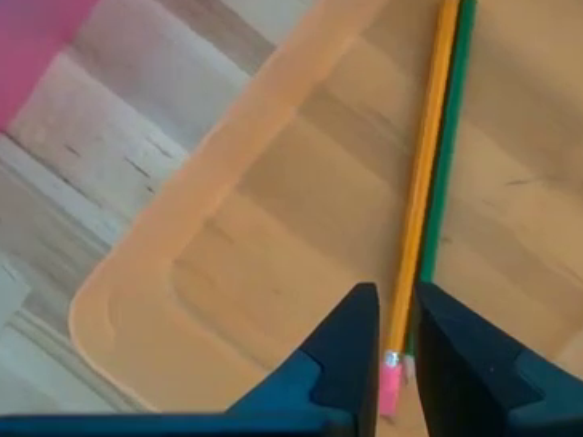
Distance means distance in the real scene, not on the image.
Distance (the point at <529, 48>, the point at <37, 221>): 23.7 cm.
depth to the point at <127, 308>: 25.2 cm.
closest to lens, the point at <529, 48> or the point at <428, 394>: The point at <428, 394>.
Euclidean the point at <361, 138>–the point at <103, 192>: 12.0 cm.
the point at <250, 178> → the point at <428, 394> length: 16.4 cm.
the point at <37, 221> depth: 25.2 cm.
